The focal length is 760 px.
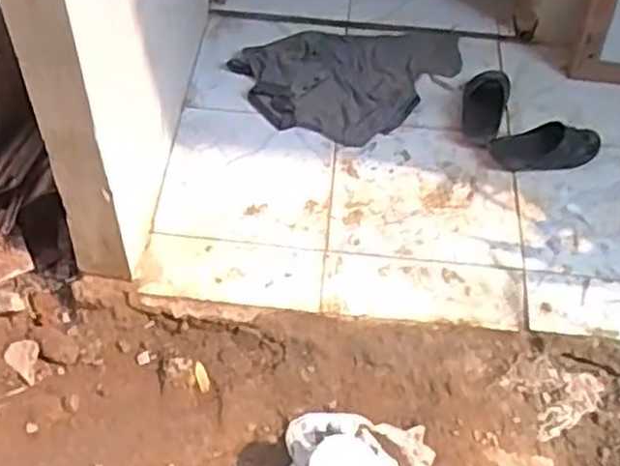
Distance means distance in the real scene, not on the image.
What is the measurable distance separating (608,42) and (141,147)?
4.082 ft

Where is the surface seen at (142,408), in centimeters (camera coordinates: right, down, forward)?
(-31.9, 33.5, 143.4)

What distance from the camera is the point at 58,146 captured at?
1.26m

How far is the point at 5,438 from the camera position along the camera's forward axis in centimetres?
137.6

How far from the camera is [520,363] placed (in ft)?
4.92

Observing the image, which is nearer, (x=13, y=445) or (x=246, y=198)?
(x=13, y=445)

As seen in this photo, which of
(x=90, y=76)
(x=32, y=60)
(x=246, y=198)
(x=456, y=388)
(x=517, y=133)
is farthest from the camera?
(x=517, y=133)

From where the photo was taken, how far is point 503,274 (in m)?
1.60

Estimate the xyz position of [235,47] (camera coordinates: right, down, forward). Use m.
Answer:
(-0.198, -0.492, 2.015)

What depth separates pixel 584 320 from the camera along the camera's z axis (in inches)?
60.56

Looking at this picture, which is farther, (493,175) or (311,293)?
(493,175)

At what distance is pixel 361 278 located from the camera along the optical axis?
5.155 ft

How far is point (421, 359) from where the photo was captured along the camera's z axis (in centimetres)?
148.1

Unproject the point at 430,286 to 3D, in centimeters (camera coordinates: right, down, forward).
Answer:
(24.8, 11.0, 157.4)

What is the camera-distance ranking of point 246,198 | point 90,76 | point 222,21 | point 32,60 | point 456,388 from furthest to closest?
point 222,21 > point 246,198 > point 456,388 > point 90,76 > point 32,60

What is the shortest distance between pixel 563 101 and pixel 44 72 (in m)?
1.34

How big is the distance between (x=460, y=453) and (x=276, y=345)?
0.40m

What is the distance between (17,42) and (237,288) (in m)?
0.65

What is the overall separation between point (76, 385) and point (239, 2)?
47.67 inches

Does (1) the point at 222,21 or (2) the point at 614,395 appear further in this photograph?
(1) the point at 222,21

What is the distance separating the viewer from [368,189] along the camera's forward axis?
5.671 ft

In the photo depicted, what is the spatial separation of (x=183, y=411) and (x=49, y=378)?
0.27m

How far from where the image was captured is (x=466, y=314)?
60.39 inches
